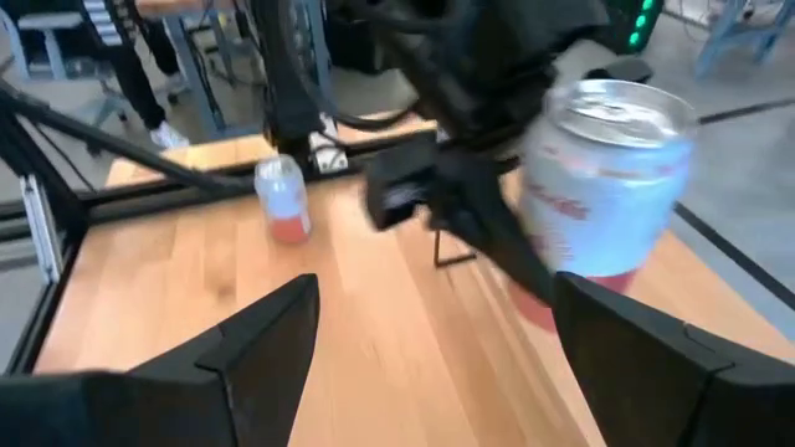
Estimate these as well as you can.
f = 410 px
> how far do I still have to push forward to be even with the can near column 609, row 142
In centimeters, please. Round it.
To be level with the can near column 609, row 142, the gripper must still advance 6 cm.
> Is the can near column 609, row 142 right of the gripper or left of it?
In the photo, the can near column 609, row 142 is found to the right of the gripper.
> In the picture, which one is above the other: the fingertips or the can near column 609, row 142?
In the picture, the can near column 609, row 142 is above the fingertips.
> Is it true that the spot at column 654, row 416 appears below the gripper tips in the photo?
Yes.
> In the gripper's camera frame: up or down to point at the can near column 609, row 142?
In image space, the end effector points at the can near column 609, row 142 after moving up.
